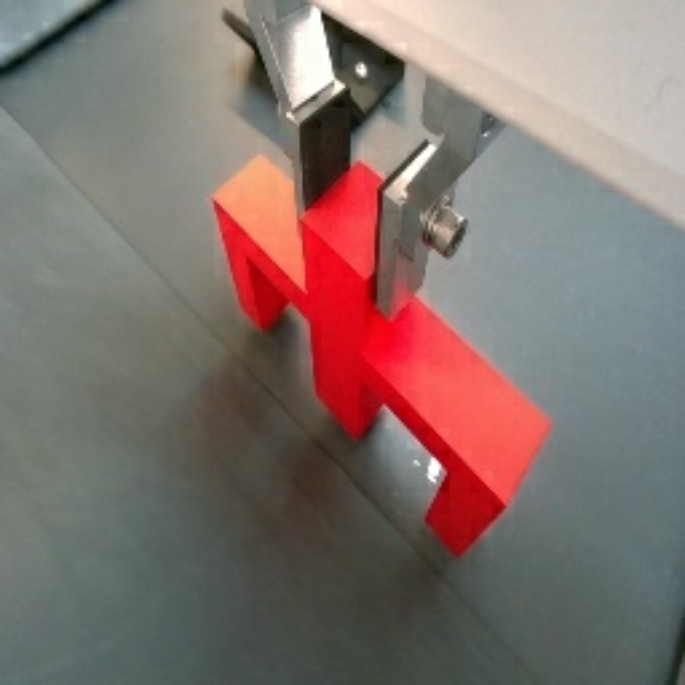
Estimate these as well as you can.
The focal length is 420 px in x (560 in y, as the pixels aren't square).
| line length the surface at (236, 547) to the surface at (68, 367) | 4 in |
| Euclidean distance the surface at (100, 92) to the surface at (488, 434) | 15 in |
| sensor-to-surface at (116, 188) distance | 12 in |
| d(the surface at (218, 635), the surface at (116, 188)) | 11 in |
| lens-to-surface at (169, 450) distance | 7 in |
| nearer to lens (the surface at (100, 92) / the surface at (236, 547)) | the surface at (236, 547) |
| the surface at (218, 635) depth value | 5 in |
| depth reading for the surface at (488, 434) | 6 in |
